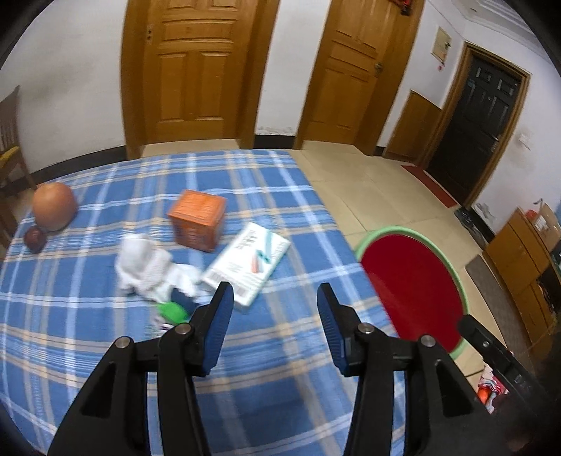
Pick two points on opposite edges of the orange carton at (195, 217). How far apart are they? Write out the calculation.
Physical size ≈ 6.0 cm
Endpoints: (189, 247), (201, 192)
Size in pixels = √((201 - 189)² + (247 - 192)²) = 56 px
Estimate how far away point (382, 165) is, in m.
1.978
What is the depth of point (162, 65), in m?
1.028
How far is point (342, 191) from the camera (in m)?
1.439
